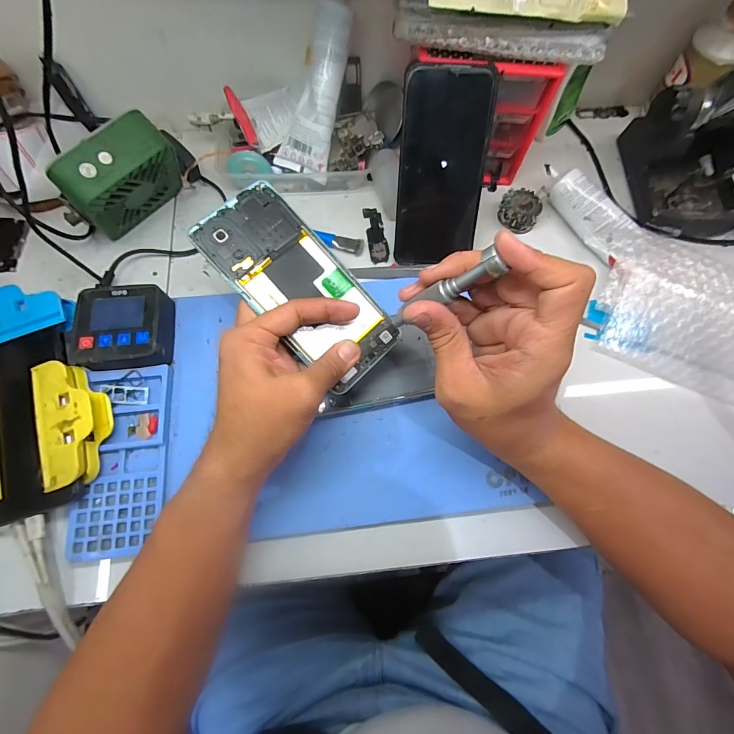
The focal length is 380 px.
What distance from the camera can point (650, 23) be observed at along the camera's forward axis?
40.5 centimetres

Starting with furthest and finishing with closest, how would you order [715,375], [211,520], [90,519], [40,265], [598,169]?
1. [598,169]
2. [40,265]
3. [715,375]
4. [90,519]
5. [211,520]

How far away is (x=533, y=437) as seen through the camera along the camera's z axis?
0.24 meters

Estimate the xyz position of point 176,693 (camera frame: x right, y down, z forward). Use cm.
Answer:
(-12.2, 20.8, 24.5)

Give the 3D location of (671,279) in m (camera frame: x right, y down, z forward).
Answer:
(0.282, -0.081, 0.348)

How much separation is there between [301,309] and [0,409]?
257 millimetres

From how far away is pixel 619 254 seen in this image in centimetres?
37.3

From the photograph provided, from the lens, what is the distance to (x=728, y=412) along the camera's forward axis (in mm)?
335

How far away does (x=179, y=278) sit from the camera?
1.265 ft

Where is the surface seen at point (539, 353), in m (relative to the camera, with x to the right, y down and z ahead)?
(0.094, -0.007, 0.204)

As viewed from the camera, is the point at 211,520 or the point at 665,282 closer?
the point at 211,520

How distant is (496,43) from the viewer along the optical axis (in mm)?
305

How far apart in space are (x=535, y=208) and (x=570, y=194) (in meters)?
0.04

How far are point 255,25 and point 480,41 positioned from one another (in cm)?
22.0

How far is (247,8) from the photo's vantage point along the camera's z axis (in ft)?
1.16

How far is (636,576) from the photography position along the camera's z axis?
0.26 meters

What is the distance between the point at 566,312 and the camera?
7.79 inches

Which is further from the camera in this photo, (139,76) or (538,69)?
(139,76)

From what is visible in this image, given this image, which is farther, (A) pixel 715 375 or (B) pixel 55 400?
(A) pixel 715 375

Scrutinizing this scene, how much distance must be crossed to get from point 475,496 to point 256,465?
176 millimetres

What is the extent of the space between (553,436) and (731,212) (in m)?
0.36

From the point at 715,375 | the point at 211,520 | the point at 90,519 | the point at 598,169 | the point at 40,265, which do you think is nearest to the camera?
the point at 211,520

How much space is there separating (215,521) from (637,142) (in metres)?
0.54
